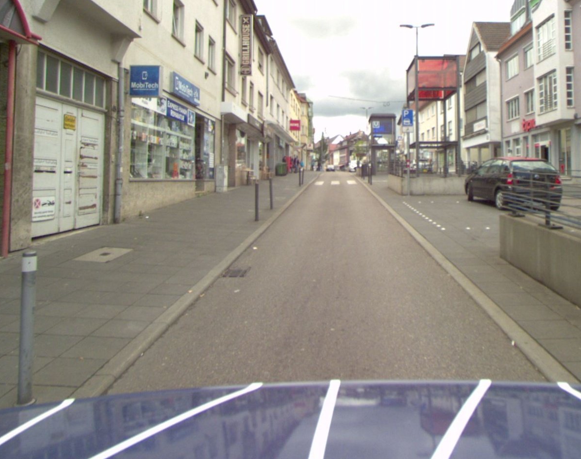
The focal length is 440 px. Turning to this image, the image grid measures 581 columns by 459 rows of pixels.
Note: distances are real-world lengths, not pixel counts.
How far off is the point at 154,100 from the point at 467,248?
7.10m

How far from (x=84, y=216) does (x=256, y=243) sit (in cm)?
331

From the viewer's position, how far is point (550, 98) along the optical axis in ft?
73.4

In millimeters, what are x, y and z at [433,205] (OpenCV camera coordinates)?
(4529, -745, 13544)

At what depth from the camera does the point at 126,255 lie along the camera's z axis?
7681 mm

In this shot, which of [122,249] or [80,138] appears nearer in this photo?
[122,249]

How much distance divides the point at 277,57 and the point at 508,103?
17.7m

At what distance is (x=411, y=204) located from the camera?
1401 cm

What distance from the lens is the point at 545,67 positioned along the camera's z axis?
22504mm

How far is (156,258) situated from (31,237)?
1960 millimetres

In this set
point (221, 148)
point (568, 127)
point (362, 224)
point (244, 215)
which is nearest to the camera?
point (362, 224)

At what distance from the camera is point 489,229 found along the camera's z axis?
9.10 meters

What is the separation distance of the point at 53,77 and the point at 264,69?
22111 mm

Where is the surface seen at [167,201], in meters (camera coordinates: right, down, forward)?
(-3.31, -0.83, 12.69)

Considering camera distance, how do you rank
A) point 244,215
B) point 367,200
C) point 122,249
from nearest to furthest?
point 122,249, point 244,215, point 367,200

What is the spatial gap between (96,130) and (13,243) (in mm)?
3087

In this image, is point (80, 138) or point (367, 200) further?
point (367, 200)

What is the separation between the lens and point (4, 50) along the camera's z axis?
626 centimetres

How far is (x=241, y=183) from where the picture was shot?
72.9ft

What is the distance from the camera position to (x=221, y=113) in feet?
58.7

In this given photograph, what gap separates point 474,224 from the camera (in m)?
9.80

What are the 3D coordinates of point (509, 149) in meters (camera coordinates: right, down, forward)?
(16.36, -5.85, 30.99)

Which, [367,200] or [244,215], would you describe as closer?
[244,215]
